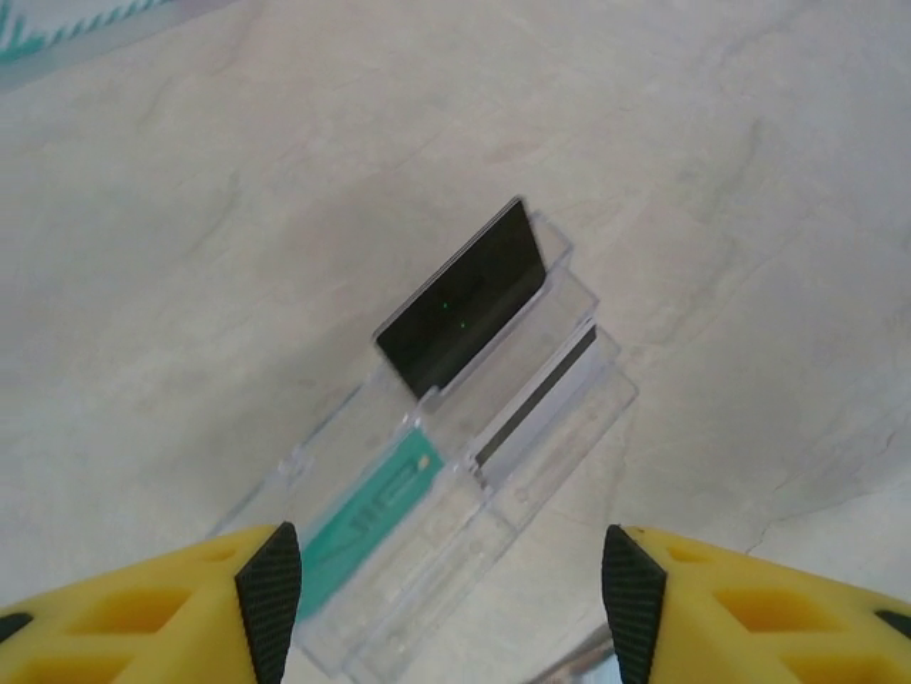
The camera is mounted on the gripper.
The black credit card @ x=460, y=309 within 10 inches of the fingers' ends? Return a boolean.
=> true
How far must the end effector move forward until its tips are level with the teal card @ x=400, y=483? No need to be exact.
=> The along-axis distance from the fingertips to the teal card @ x=400, y=483 works out to 4 inches.
Where does the teal card @ x=400, y=483 sit, left or right, with respect to the gripper?
=> From the hand's current position, the teal card @ x=400, y=483 is to the left.
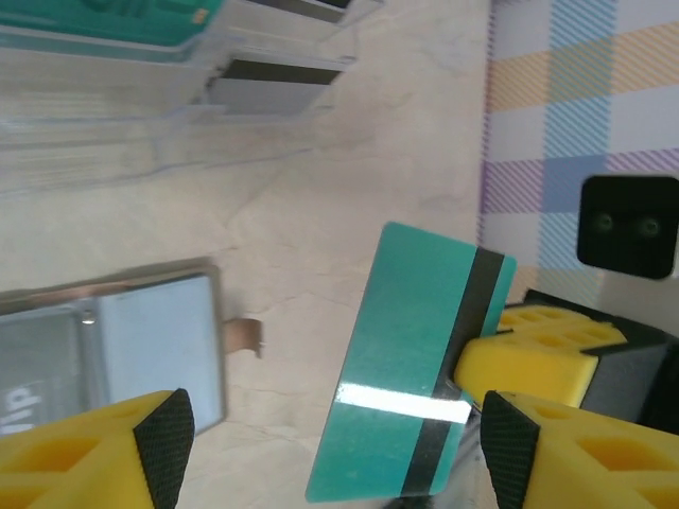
The teal card @ x=437, y=291 within 4.8 inches of the fingers' ends? Return a boolean.
=> true
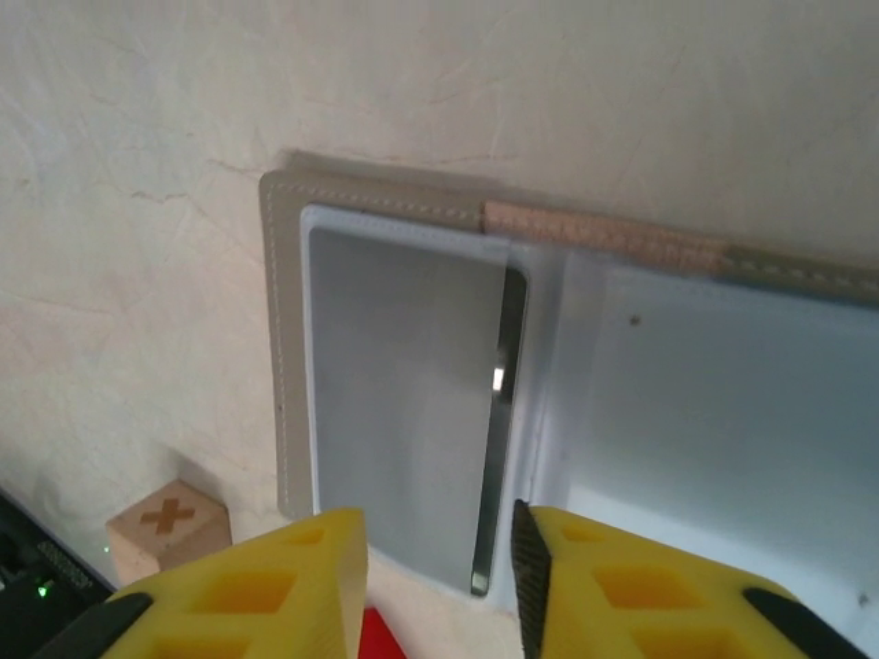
The small wooden cube @ x=179, y=525 within 10 inches of the fingers' ends? Return a boolean.
=> true
